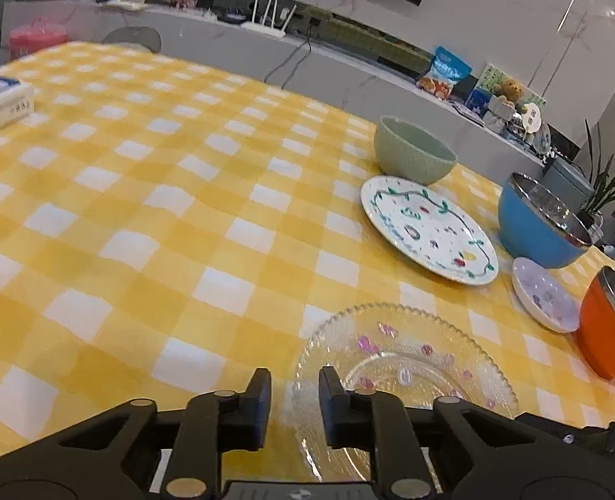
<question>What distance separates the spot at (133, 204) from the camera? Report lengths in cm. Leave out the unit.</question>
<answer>23.8</answer>
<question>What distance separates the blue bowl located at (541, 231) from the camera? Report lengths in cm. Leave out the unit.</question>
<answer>33.9</answer>
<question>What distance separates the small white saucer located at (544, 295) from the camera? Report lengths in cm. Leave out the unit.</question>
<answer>34.7</answer>
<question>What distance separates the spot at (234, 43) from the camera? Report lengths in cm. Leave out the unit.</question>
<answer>150.4</answer>
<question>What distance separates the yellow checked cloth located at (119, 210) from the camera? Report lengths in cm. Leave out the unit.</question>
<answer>22.9</answer>
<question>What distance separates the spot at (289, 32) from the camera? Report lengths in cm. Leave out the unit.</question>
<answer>162.4</answer>
